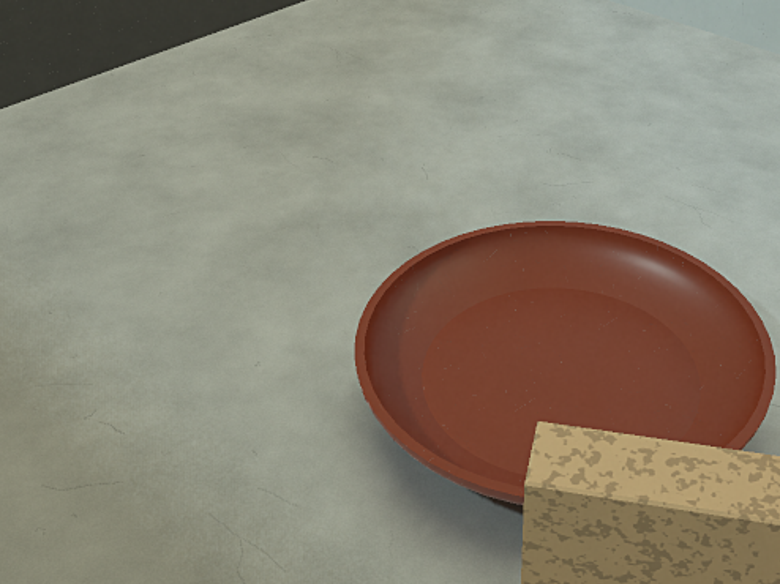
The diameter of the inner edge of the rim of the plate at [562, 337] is 18.2 cm.
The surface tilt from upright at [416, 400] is 67 degrees.
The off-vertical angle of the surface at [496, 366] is 90 degrees.
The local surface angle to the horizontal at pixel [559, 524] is 90 degrees.
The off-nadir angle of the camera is 52 degrees.
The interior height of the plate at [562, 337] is 2.2 cm.
